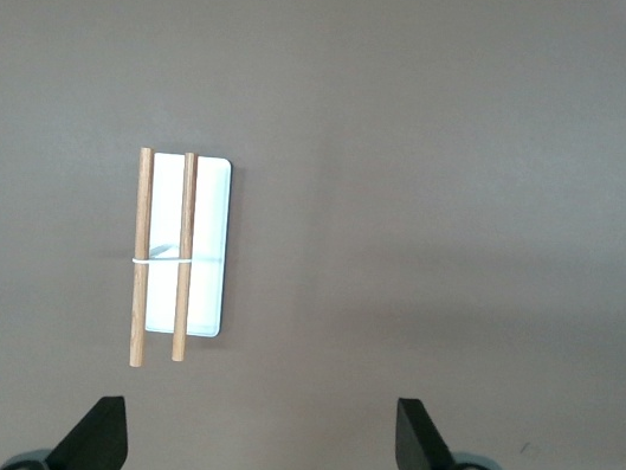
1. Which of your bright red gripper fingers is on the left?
Neither is red; both are black.
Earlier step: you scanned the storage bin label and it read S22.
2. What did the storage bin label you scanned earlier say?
S22
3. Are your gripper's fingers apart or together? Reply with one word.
Apart
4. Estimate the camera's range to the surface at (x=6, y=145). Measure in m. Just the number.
0.600
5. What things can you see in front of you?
Wooden rods, a white panel, gripper fingers
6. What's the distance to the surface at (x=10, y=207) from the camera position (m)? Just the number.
0.606
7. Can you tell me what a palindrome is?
A palindrome is a word or phrase that reads the same forwards and backwards.
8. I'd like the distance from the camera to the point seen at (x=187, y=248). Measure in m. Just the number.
0.519
